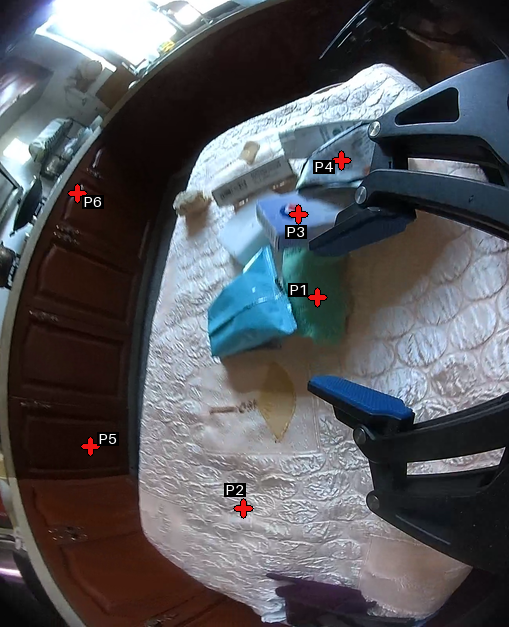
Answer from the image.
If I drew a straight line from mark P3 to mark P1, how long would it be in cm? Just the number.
6.7

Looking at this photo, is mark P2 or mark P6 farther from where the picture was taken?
mark P6

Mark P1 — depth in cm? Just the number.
19.0

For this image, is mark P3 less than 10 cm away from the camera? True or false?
False

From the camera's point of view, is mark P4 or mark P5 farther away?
mark P5

